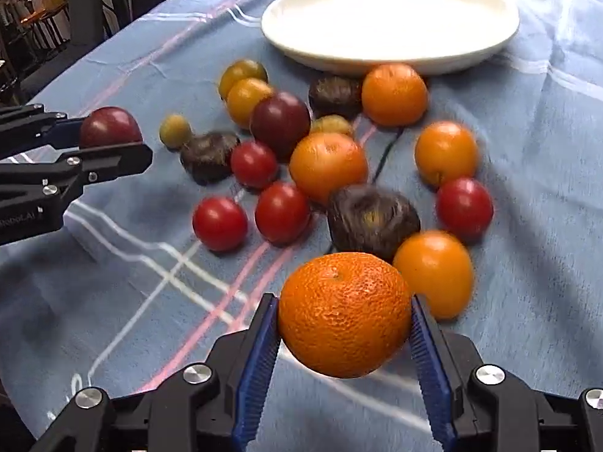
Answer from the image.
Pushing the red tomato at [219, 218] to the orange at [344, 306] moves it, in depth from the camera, closer
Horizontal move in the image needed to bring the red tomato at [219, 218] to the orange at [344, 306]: right.
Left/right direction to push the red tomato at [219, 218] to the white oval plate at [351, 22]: right.
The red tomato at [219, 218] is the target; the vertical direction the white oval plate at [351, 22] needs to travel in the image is down.
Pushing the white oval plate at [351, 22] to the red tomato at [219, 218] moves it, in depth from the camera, closer
